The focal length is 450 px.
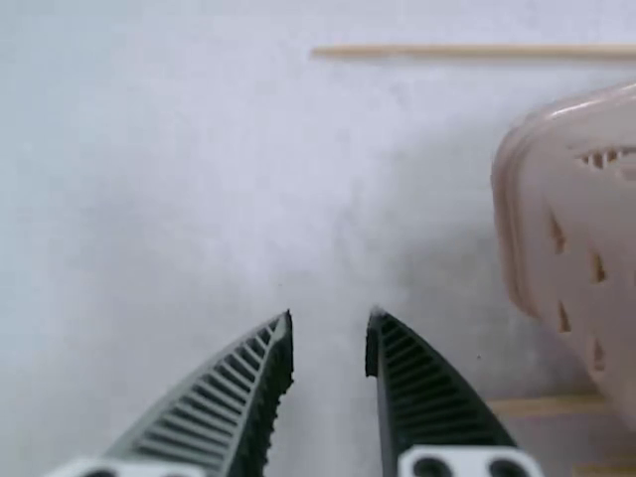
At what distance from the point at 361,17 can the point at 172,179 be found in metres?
0.11

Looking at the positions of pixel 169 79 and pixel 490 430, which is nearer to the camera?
pixel 490 430

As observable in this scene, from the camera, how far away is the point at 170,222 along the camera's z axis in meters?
0.19

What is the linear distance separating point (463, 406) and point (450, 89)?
144 millimetres

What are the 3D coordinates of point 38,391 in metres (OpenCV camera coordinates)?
(-0.110, 0.065, 0.185)

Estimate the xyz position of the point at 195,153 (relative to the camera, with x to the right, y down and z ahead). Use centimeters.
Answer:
(-5.0, -3.5, 20.0)

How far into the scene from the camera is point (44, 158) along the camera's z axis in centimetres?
20.8

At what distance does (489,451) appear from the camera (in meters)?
0.07

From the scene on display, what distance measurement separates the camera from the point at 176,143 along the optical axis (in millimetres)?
202

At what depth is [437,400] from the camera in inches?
3.49

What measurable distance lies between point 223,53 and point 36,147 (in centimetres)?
9.7

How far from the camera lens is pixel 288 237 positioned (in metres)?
0.19

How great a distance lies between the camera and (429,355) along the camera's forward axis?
0.336ft

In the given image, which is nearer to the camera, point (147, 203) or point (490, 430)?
point (490, 430)

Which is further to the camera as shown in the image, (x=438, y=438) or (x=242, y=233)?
(x=242, y=233)

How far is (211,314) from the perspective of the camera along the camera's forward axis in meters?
0.18

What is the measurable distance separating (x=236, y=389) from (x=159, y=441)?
19 mm
